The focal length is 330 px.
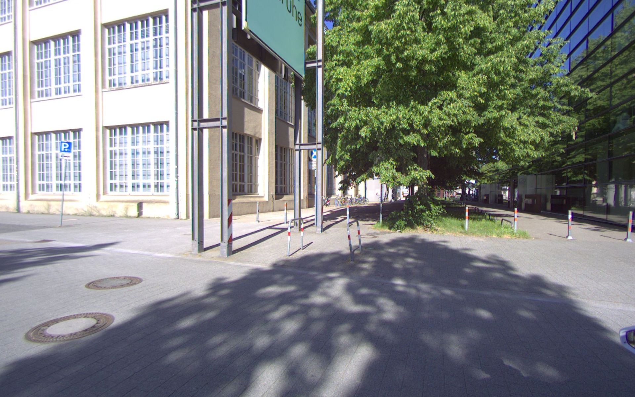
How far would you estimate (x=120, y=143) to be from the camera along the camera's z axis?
1745 centimetres

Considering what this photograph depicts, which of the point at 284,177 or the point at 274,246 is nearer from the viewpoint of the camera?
the point at 274,246

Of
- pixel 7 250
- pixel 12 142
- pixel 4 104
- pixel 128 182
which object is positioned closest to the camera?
pixel 7 250

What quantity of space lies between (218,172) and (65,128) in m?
17.0

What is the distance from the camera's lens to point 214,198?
16451mm

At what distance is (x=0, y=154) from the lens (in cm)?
2175

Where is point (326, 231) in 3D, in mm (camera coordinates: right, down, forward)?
(217, 997, 11011)

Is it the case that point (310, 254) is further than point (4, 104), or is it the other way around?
point (4, 104)

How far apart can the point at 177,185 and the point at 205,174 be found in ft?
4.60

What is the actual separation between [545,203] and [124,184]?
29259mm

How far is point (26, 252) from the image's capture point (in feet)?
23.4

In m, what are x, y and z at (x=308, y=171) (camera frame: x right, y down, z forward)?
(-1.10, -2.70, 31.41)

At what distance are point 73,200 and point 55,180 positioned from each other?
2.82 meters

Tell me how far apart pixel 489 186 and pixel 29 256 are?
50.8 meters

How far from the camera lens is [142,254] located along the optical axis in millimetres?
7370

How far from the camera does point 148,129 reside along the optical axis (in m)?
16.6

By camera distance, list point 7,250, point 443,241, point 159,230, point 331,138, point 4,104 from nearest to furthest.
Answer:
point 7,250 < point 443,241 < point 159,230 < point 331,138 < point 4,104

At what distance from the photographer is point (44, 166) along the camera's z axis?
64.8ft

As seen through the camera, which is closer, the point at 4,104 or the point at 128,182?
the point at 128,182

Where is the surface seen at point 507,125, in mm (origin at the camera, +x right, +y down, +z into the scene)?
(6558, -2523, 11392)

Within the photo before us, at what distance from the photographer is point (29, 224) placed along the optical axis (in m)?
12.5

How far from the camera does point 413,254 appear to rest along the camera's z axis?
7.94 m

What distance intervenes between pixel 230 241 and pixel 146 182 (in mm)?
10855
